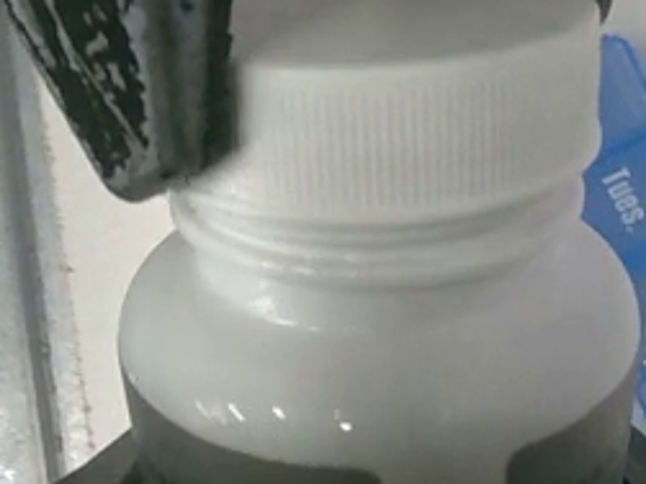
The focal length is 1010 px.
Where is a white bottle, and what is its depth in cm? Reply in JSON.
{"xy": [382, 323], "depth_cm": 7.8}
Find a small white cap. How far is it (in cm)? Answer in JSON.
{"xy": [405, 91], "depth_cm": 7.0}
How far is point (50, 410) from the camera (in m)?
0.320
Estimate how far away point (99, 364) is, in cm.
31.6
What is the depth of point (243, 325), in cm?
8.2
